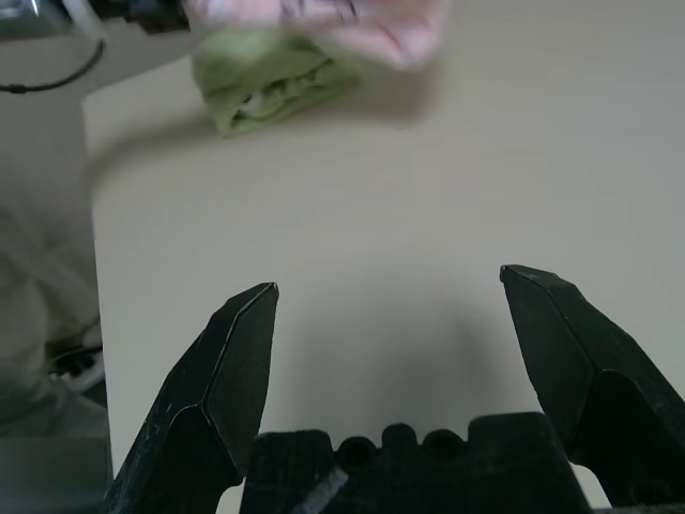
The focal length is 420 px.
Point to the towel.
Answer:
(364, 21)

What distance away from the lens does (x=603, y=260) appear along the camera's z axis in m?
0.220

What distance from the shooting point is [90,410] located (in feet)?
3.148

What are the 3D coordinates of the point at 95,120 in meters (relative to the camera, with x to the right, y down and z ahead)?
(-0.222, -0.126, 0.385)

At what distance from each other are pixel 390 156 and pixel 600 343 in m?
0.238

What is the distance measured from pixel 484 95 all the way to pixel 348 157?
13.9cm

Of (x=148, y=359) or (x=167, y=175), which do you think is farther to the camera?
(x=167, y=175)

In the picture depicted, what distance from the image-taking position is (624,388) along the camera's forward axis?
0.237ft

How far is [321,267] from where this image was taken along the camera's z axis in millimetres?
232

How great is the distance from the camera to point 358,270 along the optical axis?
0.228m

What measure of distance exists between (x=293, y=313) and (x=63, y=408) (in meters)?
0.948

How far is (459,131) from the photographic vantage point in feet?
1.039

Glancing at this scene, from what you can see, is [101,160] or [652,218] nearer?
[652,218]

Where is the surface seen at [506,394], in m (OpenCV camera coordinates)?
(0.071, 0.058, 0.176)

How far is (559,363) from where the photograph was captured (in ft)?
0.293

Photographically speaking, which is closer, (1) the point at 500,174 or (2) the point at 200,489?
(2) the point at 200,489

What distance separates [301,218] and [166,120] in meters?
0.195

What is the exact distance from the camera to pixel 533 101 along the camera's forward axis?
0.338 metres
